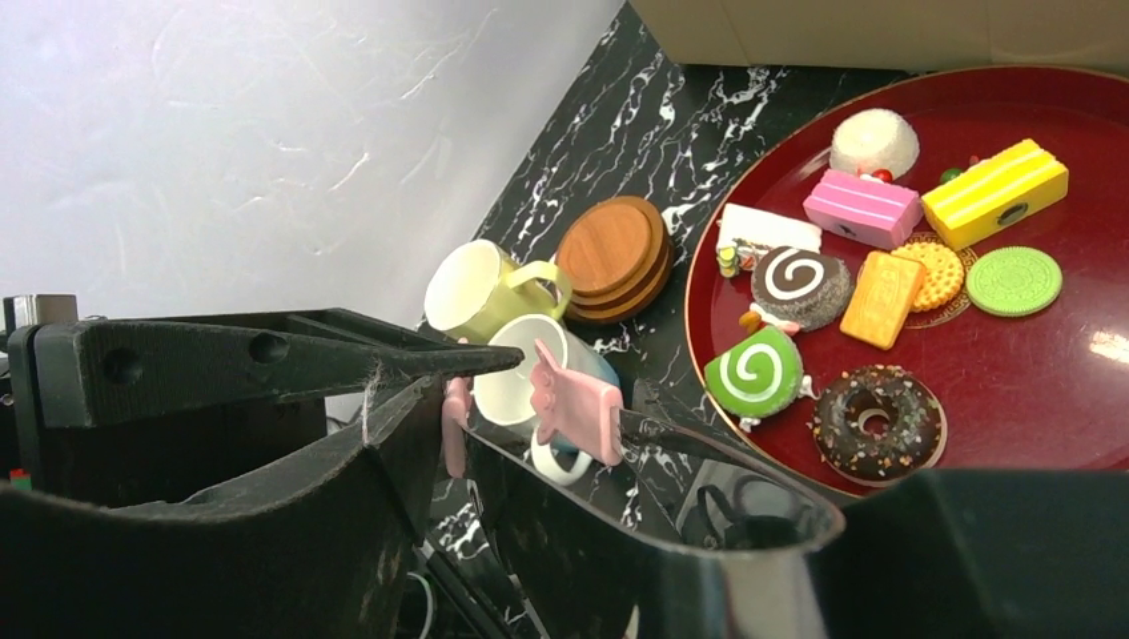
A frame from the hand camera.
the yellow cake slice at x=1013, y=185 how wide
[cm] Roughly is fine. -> 4
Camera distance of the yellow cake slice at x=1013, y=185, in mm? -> 333
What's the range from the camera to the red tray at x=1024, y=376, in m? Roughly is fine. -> 0.31
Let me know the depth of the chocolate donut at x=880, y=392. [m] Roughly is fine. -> 0.32
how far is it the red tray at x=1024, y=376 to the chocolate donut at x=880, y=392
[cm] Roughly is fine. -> 8
